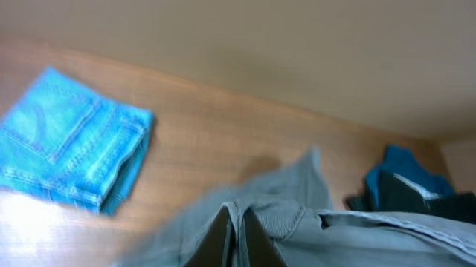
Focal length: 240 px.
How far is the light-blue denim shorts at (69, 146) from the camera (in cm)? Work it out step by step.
Physical span ≈ 22.4 cm
Opposite edges: (49, 200), (91, 89)
Apparent span = √((91 − 49)² + (200 − 89)²) = 119 px
Depth = focal length × physical span ÷ apparent span = 240 × 22.4 ÷ 119 = 45.2 cm
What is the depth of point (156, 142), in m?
0.55
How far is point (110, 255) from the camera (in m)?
0.43
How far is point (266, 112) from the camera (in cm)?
69.6
